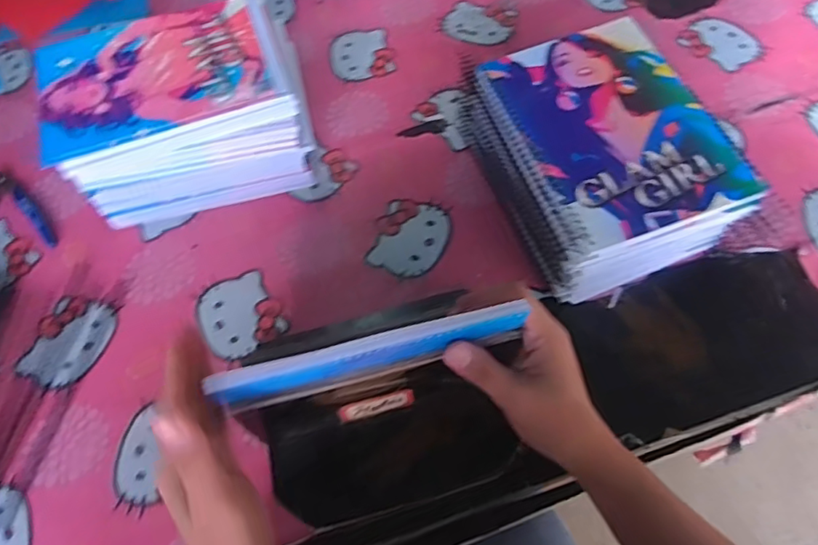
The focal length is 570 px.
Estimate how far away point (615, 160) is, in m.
0.44
